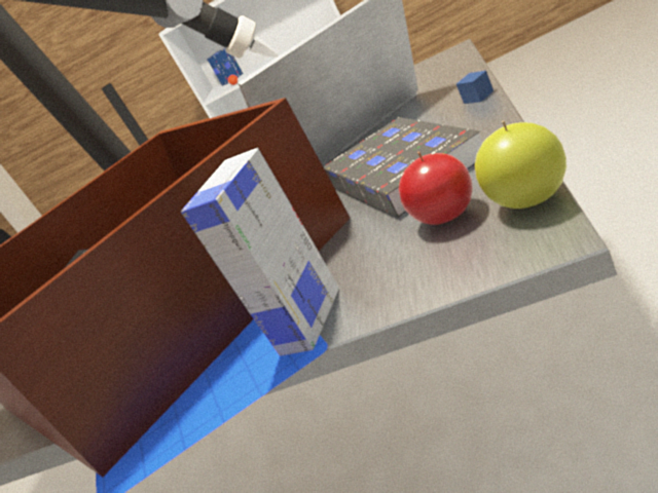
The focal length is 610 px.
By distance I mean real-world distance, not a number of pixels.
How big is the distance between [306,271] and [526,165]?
0.737ft

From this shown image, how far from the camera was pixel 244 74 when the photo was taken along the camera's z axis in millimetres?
2491

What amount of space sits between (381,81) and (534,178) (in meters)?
0.489

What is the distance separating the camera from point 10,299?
0.773 metres

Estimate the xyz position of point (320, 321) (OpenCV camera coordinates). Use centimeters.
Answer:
(-0.8, 7.3, 59.0)

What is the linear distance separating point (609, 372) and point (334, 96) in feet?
2.500

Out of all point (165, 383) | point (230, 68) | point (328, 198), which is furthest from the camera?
point (230, 68)

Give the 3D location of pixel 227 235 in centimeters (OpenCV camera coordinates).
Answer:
(-8.5, -0.9, 51.5)

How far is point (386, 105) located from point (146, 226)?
1.803ft

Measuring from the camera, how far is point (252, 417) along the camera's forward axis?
1606 mm

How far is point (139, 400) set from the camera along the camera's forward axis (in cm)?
58.2

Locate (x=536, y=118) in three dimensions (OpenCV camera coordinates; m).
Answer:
(0.775, -0.479, 2.293)

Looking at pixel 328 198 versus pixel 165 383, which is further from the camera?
pixel 328 198

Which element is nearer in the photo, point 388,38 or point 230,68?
point 388,38

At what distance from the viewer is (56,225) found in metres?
0.809

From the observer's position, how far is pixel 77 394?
542mm

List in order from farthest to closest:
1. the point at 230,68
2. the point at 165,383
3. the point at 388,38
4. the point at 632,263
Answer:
the point at 230,68, the point at 632,263, the point at 388,38, the point at 165,383

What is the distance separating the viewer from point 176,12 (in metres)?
1.106

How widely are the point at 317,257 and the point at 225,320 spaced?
4.83 inches

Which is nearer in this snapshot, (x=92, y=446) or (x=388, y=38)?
(x=92, y=446)

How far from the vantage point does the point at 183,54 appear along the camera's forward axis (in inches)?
94.29

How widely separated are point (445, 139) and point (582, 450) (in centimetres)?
66.8

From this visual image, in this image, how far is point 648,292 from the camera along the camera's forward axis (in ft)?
4.320
